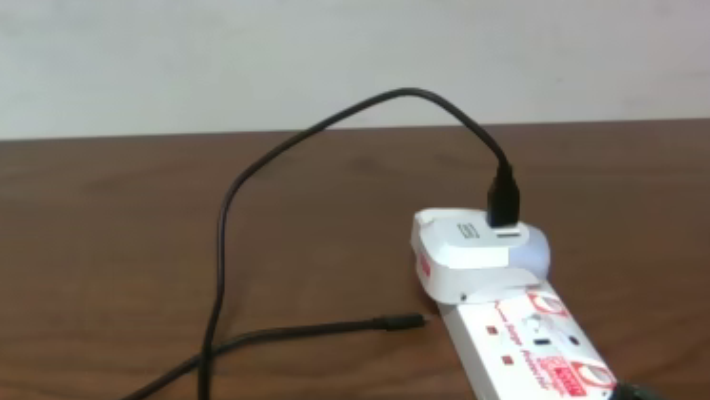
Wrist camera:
Which of pixel <176, 136> and pixel <12, 183> is at the greater distance from the camera?
=> pixel <176, 136>
What depth does the camera see pixel <332, 27> at?
=> about 57.0 cm
Give the depth of pixel <385, 151> relative to the camera.
=> about 57.3 cm
Pixel <465, 18> is how far from the camera?
=> about 58.6 cm
Find the distance between pixel <615, 153> and the camera.
=> about 58.3 cm
Give me the range from the camera to pixel <410, 54>.
=> about 59.4 cm
